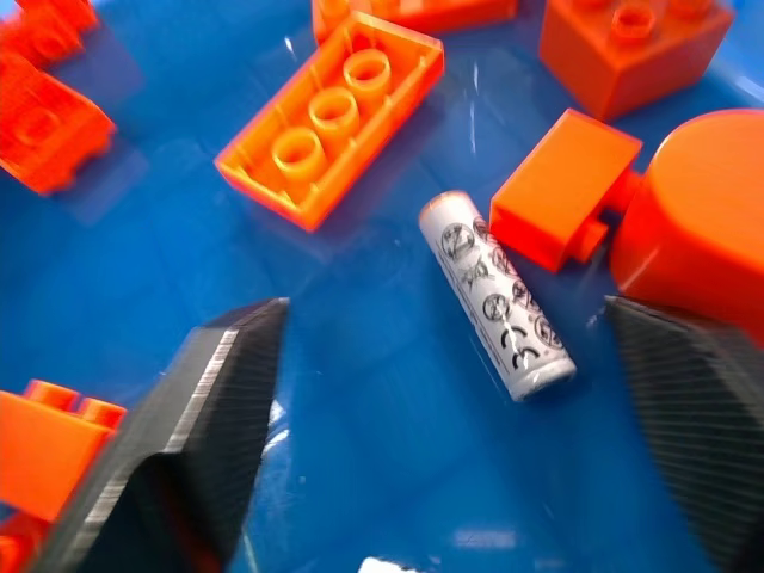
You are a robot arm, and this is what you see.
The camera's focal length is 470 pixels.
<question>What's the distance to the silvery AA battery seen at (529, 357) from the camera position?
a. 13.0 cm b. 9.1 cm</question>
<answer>b</answer>
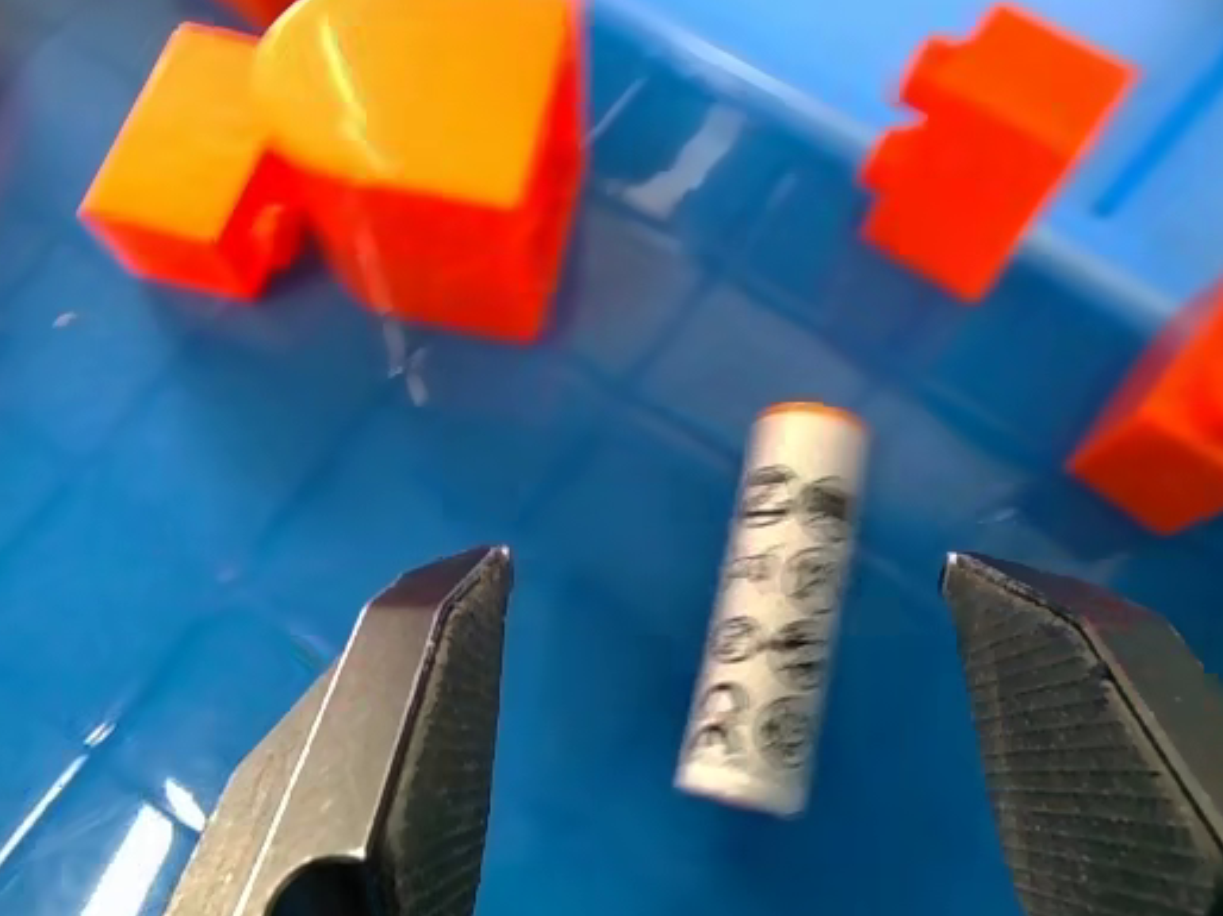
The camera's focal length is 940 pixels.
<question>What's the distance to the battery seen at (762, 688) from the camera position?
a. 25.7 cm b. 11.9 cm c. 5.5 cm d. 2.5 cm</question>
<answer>b</answer>
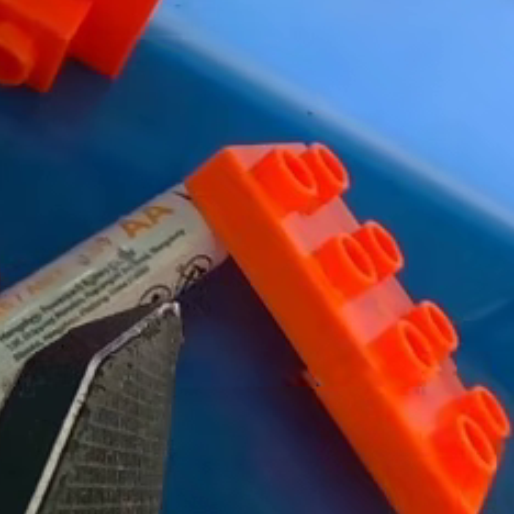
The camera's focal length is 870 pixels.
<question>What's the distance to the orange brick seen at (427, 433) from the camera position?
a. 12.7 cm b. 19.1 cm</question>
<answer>a</answer>
